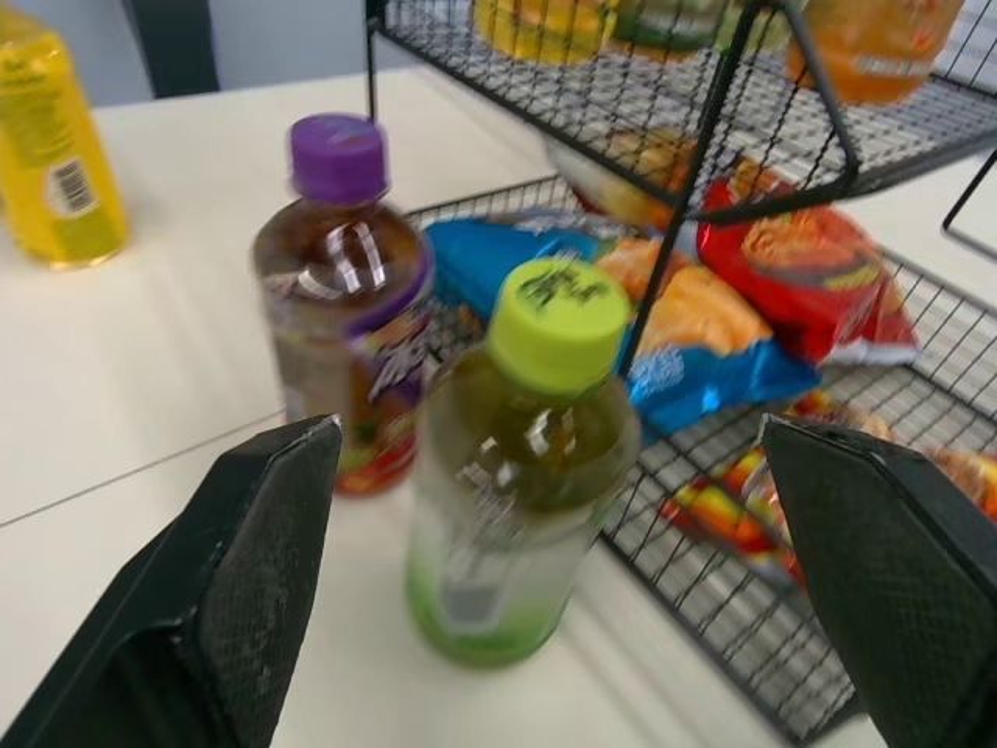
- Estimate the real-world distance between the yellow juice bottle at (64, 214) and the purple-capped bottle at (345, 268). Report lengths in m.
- The Euclidean distance from the yellow juice bottle at (64, 214) to the purple-capped bottle at (345, 268) measures 0.248 metres.
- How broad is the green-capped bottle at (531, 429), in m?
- Edge to edge, the green-capped bottle at (531, 429) spans 0.054 metres.
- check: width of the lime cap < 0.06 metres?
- yes
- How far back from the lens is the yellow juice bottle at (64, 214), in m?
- From the lens, the yellow juice bottle at (64, 214) is about 0.341 metres away.
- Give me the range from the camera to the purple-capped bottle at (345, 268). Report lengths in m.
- From the lens, the purple-capped bottle at (345, 268) is about 0.199 metres away.
